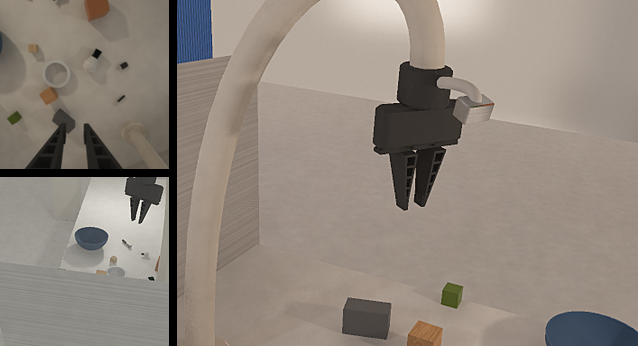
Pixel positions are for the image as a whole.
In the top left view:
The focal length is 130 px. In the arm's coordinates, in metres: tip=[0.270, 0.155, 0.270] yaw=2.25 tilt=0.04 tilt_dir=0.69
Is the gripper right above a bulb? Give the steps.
Bulb: pixel (92, 61)
Spot straight below the gripper: (75, 80)
Gap right in the picture ≈ 0.052 m
Gap up in the picture ≈ 0.068 m
Picture right, in the arm's axes = (cos(yaw), sin(yaw)) = (cos(2.25), sin(2.25)) = (-0.628, 0.778)
Picture up, in the arm's axes = (-sin(yaw), cos(yaw)) = (-0.778, -0.628)
Move = gap right × picture right + gap up × picture up = 0.052 × (-0.628, 0.778) + 0.068 × (-0.778, -0.628) = (-0.086, -0.002) m
Goal = tip + move = (0.270, 0.155) + (-0.086, -0.002) = (0.184, 0.153) m
Distance to move = √((-0.086)² + (-0.002)²) = 0.086 m
Lined up (within 0.02 m)? 0.086 ≥ 0.02, so no
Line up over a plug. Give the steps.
Plug: pixel (120, 99)
Spot straight below the gripper: (75, 80)
Gap right in the picture ≈ 0.163 m
Gap up in the picture ≈ -0.067 m
Picture right, in the arm's axes = (cos(yaw), sin(yaw)) = (cos(2.25), sin(2.25)) = (-0.628, 0.778)
Picture up, in the arm's axes = (-sin(yaw), cos(yaw)) = (-0.778, -0.628)
Move = gap right × picture right + gap up × picture up = 0.163 × (-0.628, 0.778) + (-0.067) × (-0.778, -0.628) = (-0.050, 0.169) m
Goal = tip + move = (0.270, 0.155) + (-0.050, 0.169) = (0.220, 0.324) m
Distance to move = √((-0.050)² + 0.169²) = 0.176 m
Lined up already (within 0.02 m)? 0.176 ≥ 0.02, so no
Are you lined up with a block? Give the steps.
Block: pixel (49, 95)
Spot straight below the gripper: (75, 80)
Gap right in the picture ≈ -0.086 m
Gap up in the picture ≈ -0.043 m
Picture right, in the arm's axes = (cos(yaw), sin(yaw)) = (cos(2.25), sin(2.25)) = (-0.628, 0.778)
Picture up, in the arm's axes = (-sin(yaw), cos(yaw)) = (-0.778, -0.628)
Move = gap right × picture right + gap up × picture up = -0.086 × (-0.628, 0.778) + (-0.043) × (-0.778, -0.628) = (0.087, -0.040) m
Goal = tip + move = (0.270, 0.155) + (0.087, -0.040) = (0.357, 0.115) m
Distance to move = √(0.087² + (-0.040)²) = 0.096 m
Lined up (within 0.02 m)? 0.096 ≥ 0.02, so no
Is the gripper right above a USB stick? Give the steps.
USB stick: pixel (122, 66)
Spot straight below the gripper: (75, 80)
Gap right in the picture ≈ 0.158 m
Gap up in the picture ≈ 0.050 m
Picture right, in the arm's axes = (cos(yaw), sin(yaw)) = (cos(2.25), sin(2.25)) = (-0.628, 0.778)
Picture up, in the arm's axes = (-sin(yaw), cos(yaw)) = (-0.778, -0.628)
Move = gap right × picture right + gap up × picture up = 0.158 × (-0.628, 0.778) + 0.050 × (-0.778, -0.628) = (-0.138, 0.092) m
Goal = tip + move = (0.270, 0.155) + (-0.138, 0.092) = (0.132, 0.247) m
Distance to move = √((-0.138)² + 0.092²) = 0.166 m
Lined up (within 0.02 m)? 0.166 ≥ 0.02, so no
